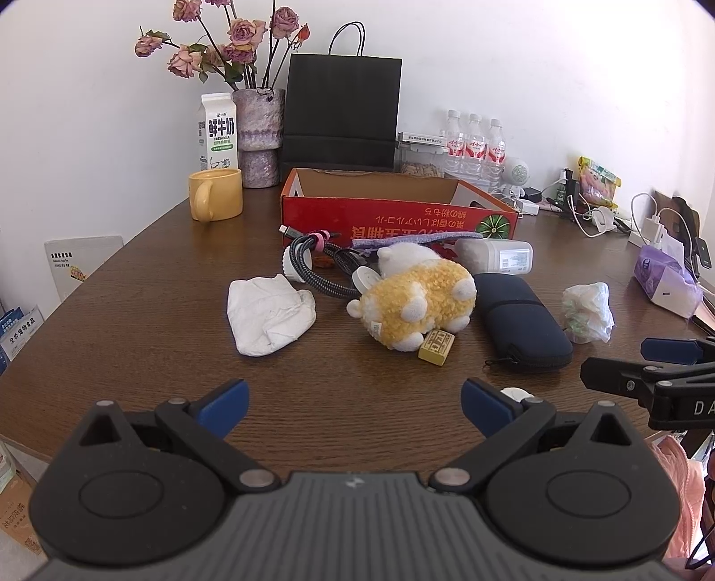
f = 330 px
Of the point at (325, 136) and the point at (510, 185), which sits deeper in the scene?
Answer:
the point at (510, 185)
Judging from the image, how far is the point at (578, 193) from the point at (437, 503)? Roughly is fine.
Answer:
approximately 1.08 metres
Which has the larger distance to the camera, the point at (578, 193) or the point at (437, 503)?
Answer:
the point at (578, 193)
